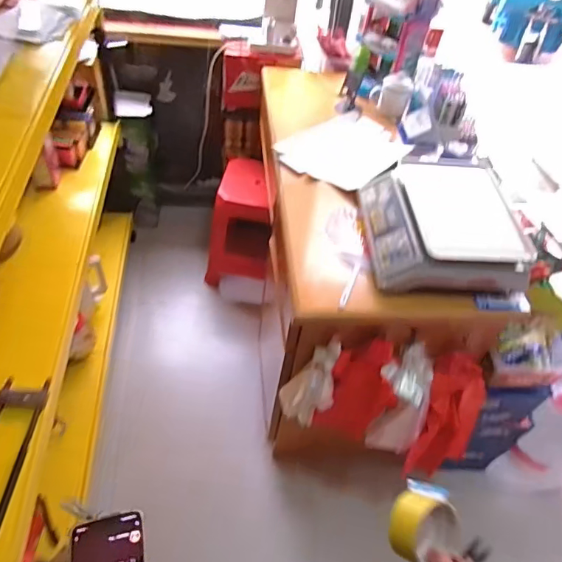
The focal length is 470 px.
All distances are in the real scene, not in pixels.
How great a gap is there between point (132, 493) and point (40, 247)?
0.835m

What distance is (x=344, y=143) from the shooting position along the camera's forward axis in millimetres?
1358

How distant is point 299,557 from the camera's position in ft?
4.667

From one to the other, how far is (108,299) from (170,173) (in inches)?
42.91

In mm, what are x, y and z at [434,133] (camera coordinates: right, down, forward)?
(463, -448, 1418)

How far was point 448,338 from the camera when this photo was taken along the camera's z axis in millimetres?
1110

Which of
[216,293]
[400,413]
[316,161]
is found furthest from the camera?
[216,293]

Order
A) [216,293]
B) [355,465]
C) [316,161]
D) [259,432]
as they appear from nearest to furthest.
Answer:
[316,161] → [355,465] → [259,432] → [216,293]

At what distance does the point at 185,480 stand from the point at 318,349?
870 mm

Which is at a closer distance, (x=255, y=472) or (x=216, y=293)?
(x=255, y=472)

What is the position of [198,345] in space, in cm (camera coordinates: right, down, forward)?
(-35.9, 28.1, 204.4)

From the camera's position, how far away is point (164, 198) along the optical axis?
2448mm

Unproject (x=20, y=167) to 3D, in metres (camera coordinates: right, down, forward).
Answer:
(-0.454, -0.197, 0.815)

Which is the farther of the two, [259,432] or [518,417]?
[259,432]

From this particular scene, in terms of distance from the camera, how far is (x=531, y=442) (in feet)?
4.840

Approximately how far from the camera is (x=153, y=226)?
8.016ft

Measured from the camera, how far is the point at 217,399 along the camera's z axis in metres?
1.957

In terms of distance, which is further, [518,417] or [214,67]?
[214,67]

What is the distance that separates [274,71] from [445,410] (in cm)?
121.1

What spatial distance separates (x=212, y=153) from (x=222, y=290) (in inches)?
33.85

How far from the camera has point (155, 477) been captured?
5.294ft

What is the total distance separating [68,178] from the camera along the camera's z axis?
1.477m

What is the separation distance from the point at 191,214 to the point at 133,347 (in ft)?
3.045
